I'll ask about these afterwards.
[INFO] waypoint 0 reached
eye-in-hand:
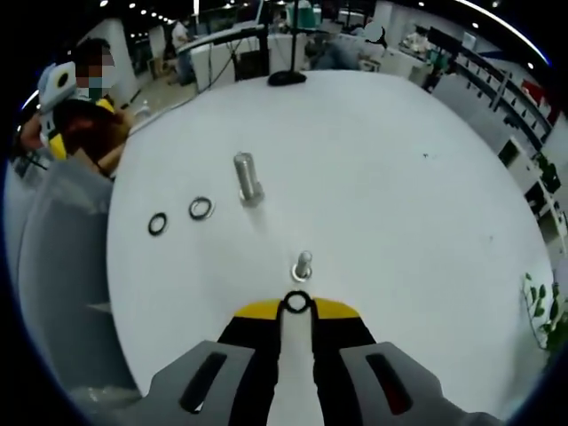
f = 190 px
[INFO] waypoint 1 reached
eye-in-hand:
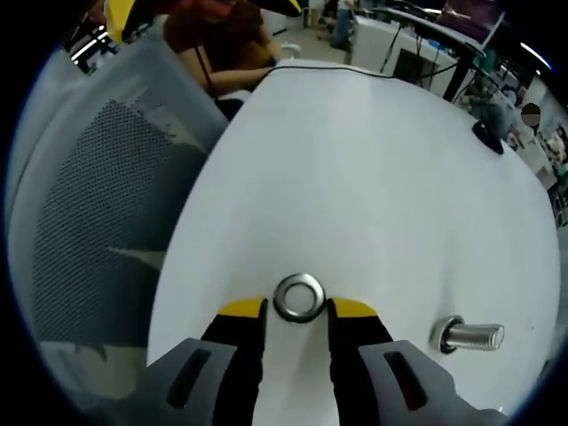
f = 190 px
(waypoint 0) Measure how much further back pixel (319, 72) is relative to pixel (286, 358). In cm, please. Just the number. 36.6
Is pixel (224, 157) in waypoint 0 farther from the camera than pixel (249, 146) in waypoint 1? Yes
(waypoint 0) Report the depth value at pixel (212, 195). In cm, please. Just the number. 23.1
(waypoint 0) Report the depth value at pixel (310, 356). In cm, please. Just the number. 14.2
